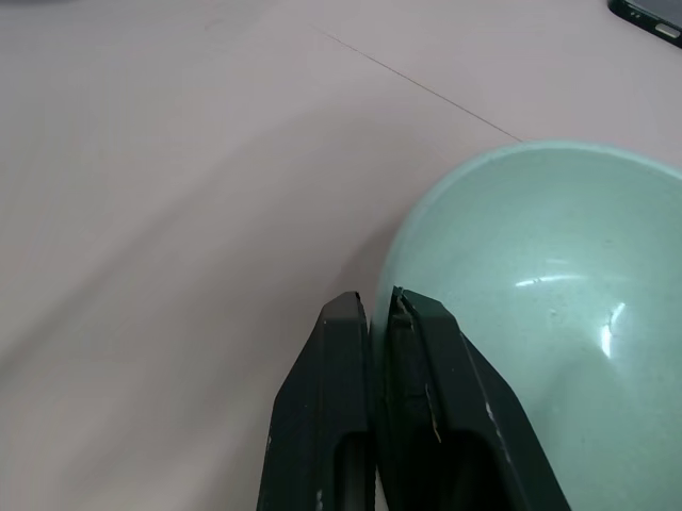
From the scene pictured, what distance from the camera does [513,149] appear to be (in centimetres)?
11.0

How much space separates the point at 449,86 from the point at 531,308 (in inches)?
6.71

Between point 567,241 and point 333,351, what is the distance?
0.101 metres

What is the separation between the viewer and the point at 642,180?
122 mm

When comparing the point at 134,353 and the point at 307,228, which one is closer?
the point at 134,353

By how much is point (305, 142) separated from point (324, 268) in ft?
0.227

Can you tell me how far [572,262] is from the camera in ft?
0.449

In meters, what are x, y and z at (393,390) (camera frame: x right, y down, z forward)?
(0.010, 0.023, 0.070)

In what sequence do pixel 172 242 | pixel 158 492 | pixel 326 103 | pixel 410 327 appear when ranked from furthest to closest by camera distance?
1. pixel 326 103
2. pixel 172 242
3. pixel 158 492
4. pixel 410 327

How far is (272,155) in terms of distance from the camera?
0.190 m

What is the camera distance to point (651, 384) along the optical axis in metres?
0.132

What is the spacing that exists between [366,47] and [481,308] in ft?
0.626

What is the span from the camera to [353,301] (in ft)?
0.279

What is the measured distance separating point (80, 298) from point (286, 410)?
0.108 metres

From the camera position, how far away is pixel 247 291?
0.499 ft

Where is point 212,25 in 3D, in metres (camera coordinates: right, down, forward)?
(-0.067, -0.126, 0.228)

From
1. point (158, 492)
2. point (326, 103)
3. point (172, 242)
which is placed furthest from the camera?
point (326, 103)

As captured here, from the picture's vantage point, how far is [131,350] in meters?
0.133

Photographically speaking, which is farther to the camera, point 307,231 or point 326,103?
point 326,103

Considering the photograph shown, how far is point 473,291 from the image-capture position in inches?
5.16

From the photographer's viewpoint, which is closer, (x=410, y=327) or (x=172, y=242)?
(x=410, y=327)

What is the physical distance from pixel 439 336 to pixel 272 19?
238mm

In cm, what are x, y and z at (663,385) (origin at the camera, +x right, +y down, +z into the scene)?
(10.3, 4.1, 13.1)
